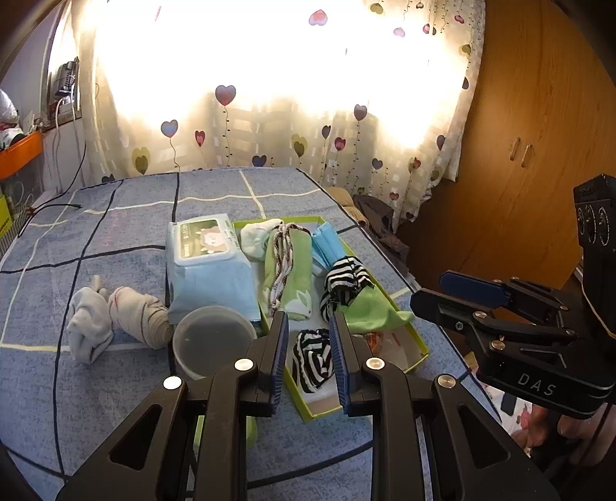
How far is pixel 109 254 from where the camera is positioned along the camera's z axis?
0.887 ft

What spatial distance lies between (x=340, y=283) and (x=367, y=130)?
745mm

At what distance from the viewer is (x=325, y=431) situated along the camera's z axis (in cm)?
17.5

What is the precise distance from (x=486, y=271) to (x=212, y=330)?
3.228 feet

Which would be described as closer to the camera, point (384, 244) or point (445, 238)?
point (384, 244)

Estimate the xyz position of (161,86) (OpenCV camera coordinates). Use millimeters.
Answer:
(-368, -437, 397)

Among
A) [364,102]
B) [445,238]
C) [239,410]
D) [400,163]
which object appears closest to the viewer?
[239,410]

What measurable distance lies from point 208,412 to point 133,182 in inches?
23.51

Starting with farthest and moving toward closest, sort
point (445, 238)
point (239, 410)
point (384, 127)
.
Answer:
point (445, 238), point (384, 127), point (239, 410)

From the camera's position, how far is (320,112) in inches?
24.06

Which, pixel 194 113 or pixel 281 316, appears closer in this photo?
pixel 281 316

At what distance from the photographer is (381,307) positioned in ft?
0.802

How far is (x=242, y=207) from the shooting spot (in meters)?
0.444

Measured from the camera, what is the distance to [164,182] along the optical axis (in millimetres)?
466

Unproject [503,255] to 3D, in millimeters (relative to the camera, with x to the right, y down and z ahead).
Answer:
(754, -13, 674)

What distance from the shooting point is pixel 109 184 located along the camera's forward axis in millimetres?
423

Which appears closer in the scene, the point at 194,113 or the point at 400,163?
the point at 194,113

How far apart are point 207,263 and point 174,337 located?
3.14 inches

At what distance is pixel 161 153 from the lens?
0.479 metres

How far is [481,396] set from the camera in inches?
8.21

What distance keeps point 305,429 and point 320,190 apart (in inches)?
18.92

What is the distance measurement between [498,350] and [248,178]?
58.0 cm

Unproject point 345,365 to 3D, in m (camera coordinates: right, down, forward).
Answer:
(0.014, 0.039, 0.079)
